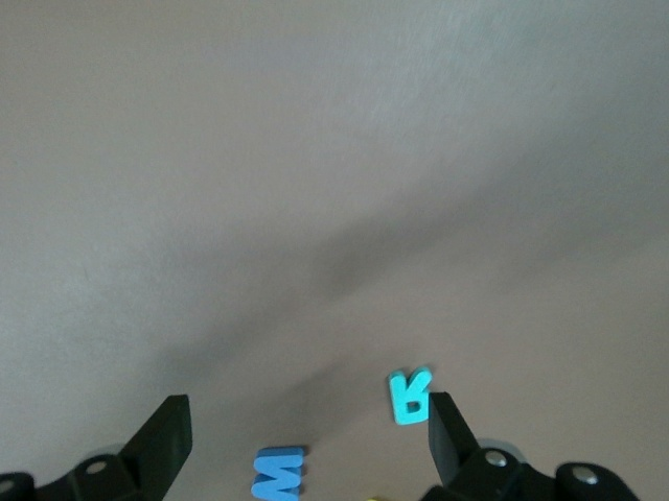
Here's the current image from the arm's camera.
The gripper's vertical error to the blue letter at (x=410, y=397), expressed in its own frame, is 41 millimeters down.
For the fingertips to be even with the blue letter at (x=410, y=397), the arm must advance 84 millimeters.
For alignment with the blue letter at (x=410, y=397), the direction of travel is right.
